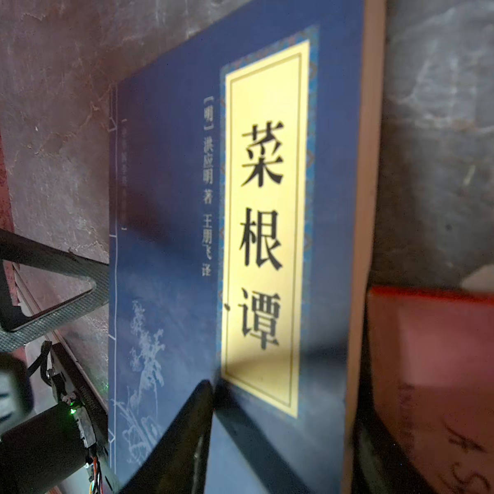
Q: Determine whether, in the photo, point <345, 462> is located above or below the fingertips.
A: Point <345, 462> appears below the fingertips in the photo.
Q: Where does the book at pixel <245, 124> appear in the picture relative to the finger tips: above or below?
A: In the picture, the book at pixel <245, 124> is above the finger tips.
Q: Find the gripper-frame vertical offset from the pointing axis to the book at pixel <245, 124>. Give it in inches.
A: The TCP, moving up or down in the gripper's frame to center on the book at pixel <245, 124>, needs to go 3.1 inches up.
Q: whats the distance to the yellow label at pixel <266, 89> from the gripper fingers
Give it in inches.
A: The yellow label at pixel <266, 89> is 3.6 inches away.
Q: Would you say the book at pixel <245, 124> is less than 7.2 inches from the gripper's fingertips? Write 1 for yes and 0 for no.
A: 1
